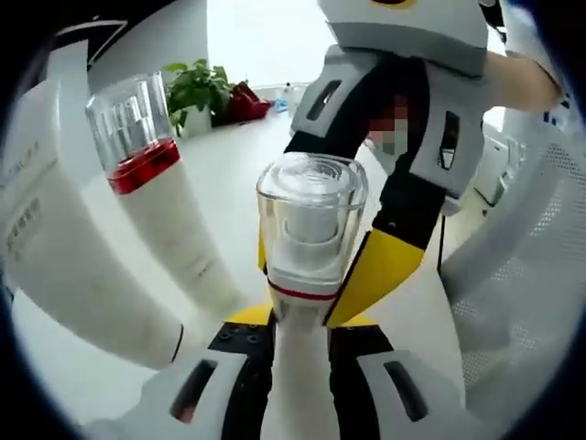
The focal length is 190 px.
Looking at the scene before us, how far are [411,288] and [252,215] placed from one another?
7.65 inches

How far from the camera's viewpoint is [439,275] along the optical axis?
6.00 inches

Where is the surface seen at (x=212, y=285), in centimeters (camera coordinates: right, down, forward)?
(-5.9, 4.6, 12.1)

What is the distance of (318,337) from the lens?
123mm

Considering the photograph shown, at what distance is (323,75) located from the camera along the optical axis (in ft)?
0.265

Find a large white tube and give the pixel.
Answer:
[65, 247]

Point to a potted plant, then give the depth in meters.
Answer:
(197, 93), 0.525 meters

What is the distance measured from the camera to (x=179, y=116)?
1.861 feet

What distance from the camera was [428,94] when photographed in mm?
56

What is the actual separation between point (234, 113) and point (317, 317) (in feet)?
2.791

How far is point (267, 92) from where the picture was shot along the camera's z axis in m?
1.791

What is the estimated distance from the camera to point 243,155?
40.6 cm

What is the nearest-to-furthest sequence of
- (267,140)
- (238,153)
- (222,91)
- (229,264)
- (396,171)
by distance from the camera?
(396,171) → (229,264) → (238,153) → (267,140) → (222,91)

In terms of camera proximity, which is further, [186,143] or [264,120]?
[264,120]

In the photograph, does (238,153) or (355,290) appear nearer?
(355,290)

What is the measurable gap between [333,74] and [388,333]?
17.4 centimetres

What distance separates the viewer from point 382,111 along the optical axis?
0.277 ft

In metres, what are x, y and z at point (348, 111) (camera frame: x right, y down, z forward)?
(0.023, -0.049, 0.075)

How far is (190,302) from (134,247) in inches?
5.68

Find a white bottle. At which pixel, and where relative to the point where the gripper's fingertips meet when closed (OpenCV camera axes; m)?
(310, 216), offset (0.006, -0.051, -0.072)
